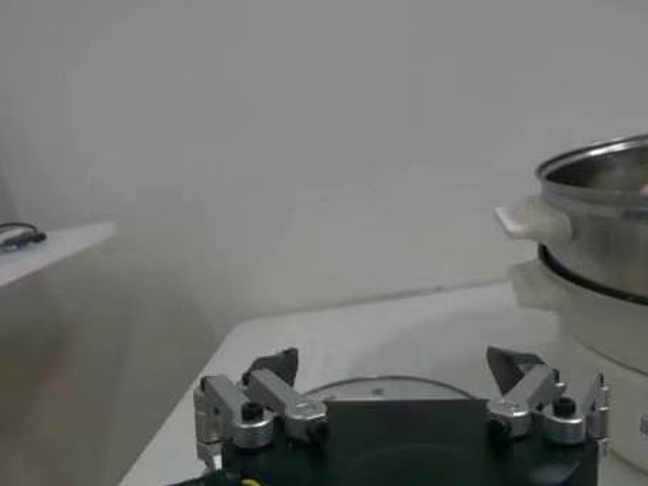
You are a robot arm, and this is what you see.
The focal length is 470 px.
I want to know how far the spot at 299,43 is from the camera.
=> around 67.2 centimeters
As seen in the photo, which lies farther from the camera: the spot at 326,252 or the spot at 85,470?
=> the spot at 85,470
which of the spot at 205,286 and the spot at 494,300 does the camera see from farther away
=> the spot at 205,286
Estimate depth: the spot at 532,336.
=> around 55.1 centimeters
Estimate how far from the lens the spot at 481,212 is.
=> around 70.1 centimeters
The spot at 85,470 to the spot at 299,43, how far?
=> around 89.5 centimeters
